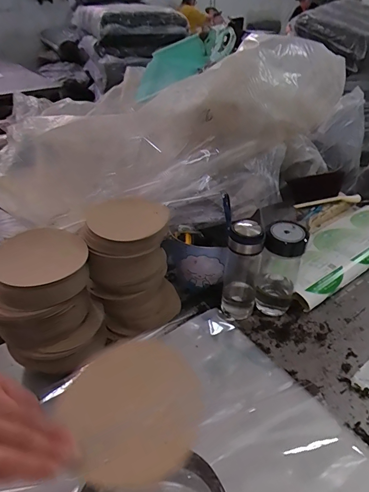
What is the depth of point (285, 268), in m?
0.66
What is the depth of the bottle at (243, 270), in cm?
68.4
